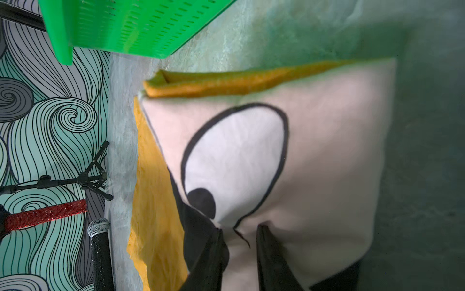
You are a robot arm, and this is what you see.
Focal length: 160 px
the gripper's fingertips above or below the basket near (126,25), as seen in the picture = below
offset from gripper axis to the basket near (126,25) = left: 0.09 m / up: 0.11 m
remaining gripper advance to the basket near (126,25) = 0.10 m
